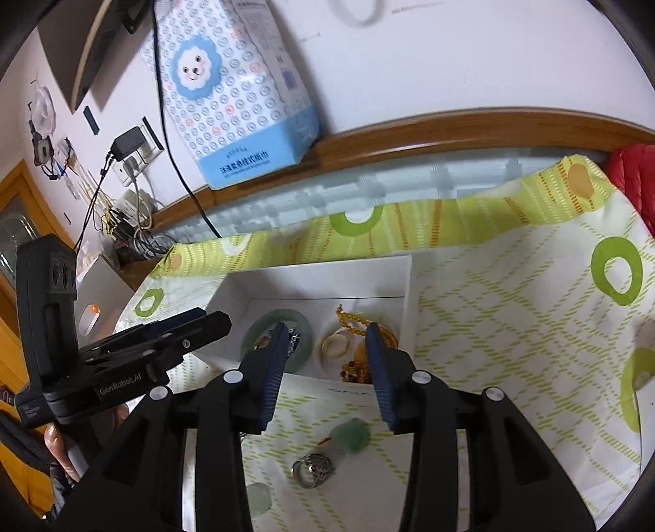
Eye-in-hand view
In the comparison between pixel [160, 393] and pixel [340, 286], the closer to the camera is pixel [160, 393].
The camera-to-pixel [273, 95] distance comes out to 0.197 meters.
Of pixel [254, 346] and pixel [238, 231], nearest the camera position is pixel [254, 346].
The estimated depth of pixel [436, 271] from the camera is 0.201 meters.
